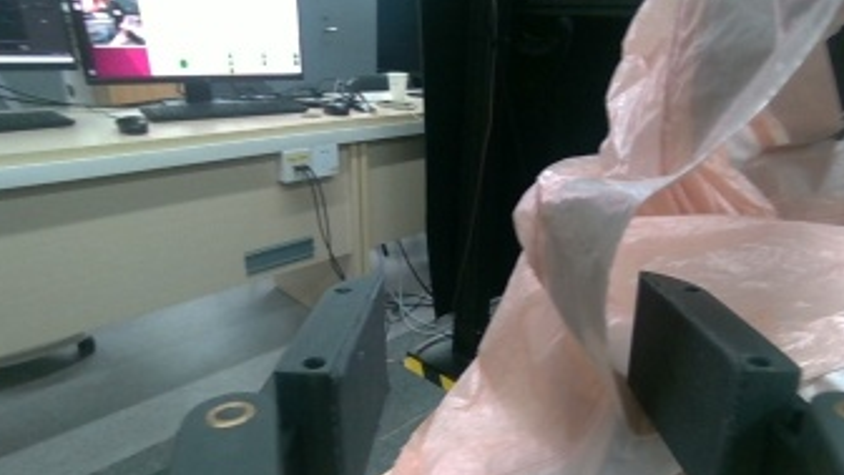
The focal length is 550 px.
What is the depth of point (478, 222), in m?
1.588
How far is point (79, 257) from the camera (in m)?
1.189
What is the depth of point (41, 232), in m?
1.120
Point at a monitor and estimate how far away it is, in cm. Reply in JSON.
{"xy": [194, 36], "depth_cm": 151.2}
